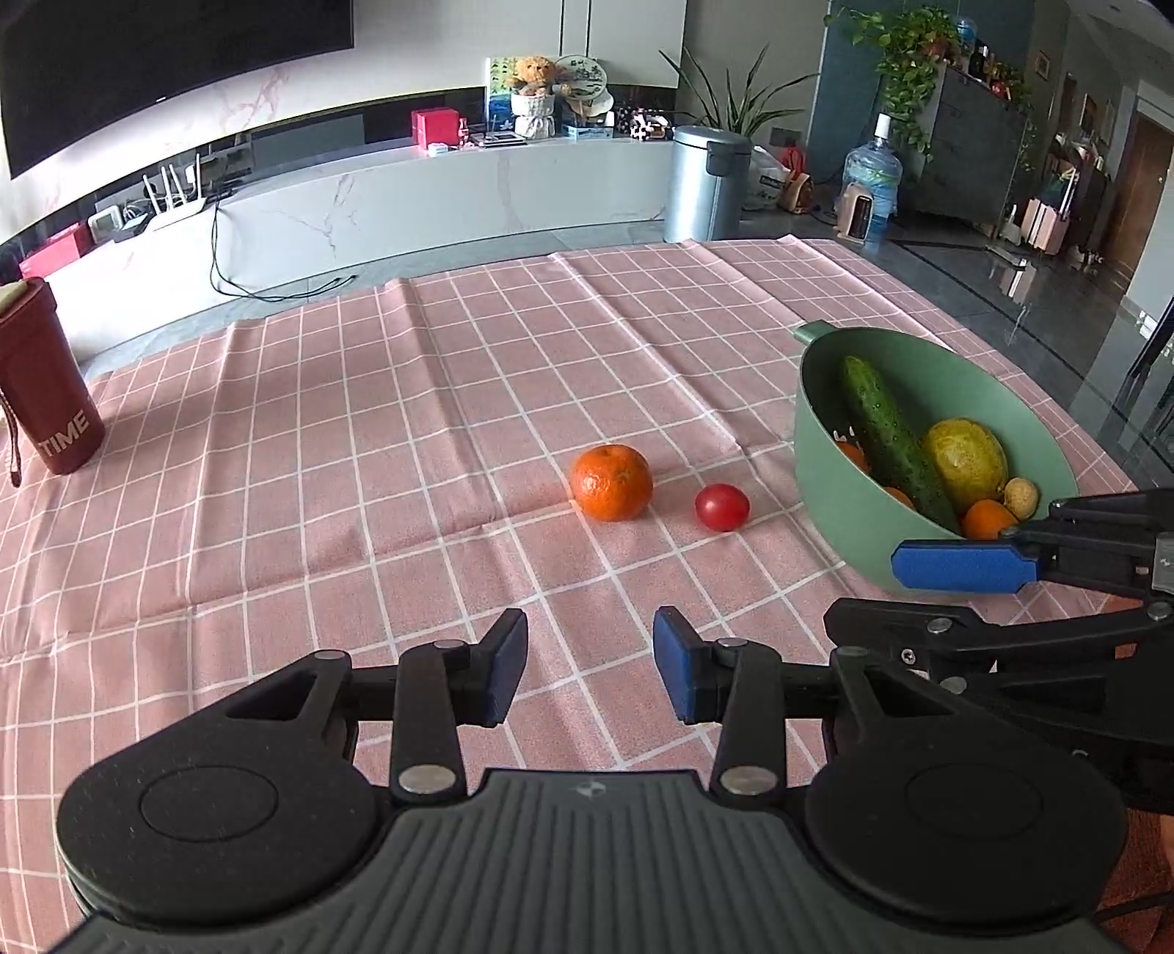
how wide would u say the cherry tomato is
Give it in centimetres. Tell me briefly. Probably around 3.0 cm.
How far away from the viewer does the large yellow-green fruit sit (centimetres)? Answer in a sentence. I'd estimate 27.7 cm.
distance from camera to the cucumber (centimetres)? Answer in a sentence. I'd say 28.5 cm.
